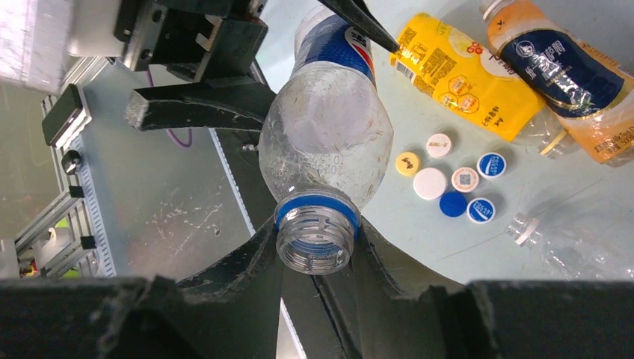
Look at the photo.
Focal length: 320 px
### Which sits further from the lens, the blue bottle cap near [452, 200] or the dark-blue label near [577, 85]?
The blue bottle cap

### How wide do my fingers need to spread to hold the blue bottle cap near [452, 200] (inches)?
1.2 in

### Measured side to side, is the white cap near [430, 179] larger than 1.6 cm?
Yep

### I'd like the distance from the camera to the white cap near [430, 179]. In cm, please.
38.8 cm

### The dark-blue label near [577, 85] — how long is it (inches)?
4.0 in

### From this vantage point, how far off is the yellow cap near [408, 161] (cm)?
40.1 cm

